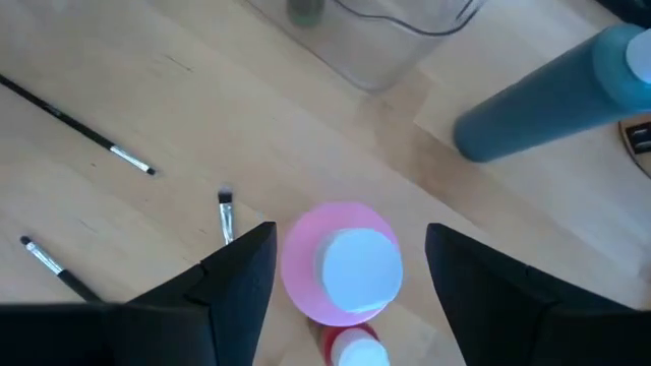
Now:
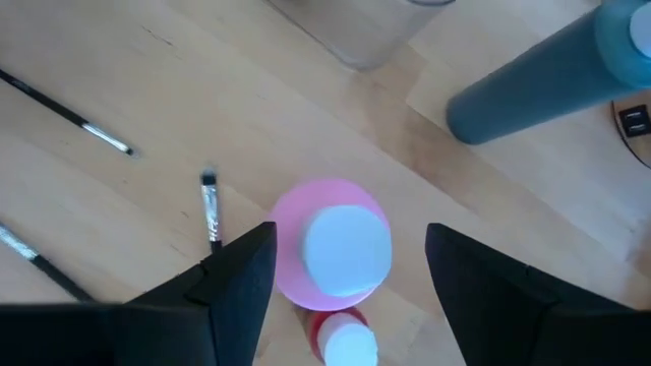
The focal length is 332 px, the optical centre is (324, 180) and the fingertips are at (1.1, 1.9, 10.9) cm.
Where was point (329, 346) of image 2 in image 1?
[342, 360]
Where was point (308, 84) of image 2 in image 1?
[321, 107]
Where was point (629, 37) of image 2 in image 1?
[626, 63]
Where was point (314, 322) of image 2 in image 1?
[328, 338]
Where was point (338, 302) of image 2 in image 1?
[351, 318]
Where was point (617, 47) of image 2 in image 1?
[616, 73]
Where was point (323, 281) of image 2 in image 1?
[338, 298]
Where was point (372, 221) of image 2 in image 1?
[383, 242]
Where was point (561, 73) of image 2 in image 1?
[563, 97]
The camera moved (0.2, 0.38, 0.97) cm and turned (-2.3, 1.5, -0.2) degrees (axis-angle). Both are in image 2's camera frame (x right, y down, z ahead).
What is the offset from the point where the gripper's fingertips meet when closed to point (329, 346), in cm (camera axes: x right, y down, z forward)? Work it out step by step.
Same point in image 1: (342, 360)
Lens distortion: small
Without the rotation = (342, 360) rotated by (2.3, -1.5, 0.2) degrees = (332, 343)
Shift in x = 332 - 329 = 3 px, too small to triangulate
Estimated depth ≈ 15.5 cm
Right of the camera = (x - centre x) × depth / focal length = (329 - 324) × 15.5 / 332 = 0.2 cm
Down from the camera = (y - centre y) × depth / focal length = (346 - 180) × 15.5 / 332 = 7.8 cm
Offset = (right, down, depth) - fingertips = (0.2, 7.8, 15.5) - (1.1, 1.9, 10.9) = (-0.9, 5.9, 4.6) cm
Between the fingers? no
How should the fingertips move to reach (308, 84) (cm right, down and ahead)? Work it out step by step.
Same point in image 1: (321, 107)
Lens distortion: small
Without the rotation = (321, 107) rotated by (2.3, -1.5, 0.2) degrees = (313, 93)
Shift in y = 93 - 84 = 9 px, too small to triangulate
Estimated depth ≈ 27.1 cm
Right of the camera = (x - centre x) × depth / focal length = (308 - 324) × 27.1 / 332 = -1.3 cm
Down from the camera = (y - centre y) × depth / focal length = (84 - 180) × 27.1 / 332 = -7.8 cm
Offset = (right, down, depth) - fingertips = (-1.3, -7.8, 27.1) - (1.1, 1.9, 10.9) = (-2.4, -9.7, 16.2) cm
Between the fingers? no
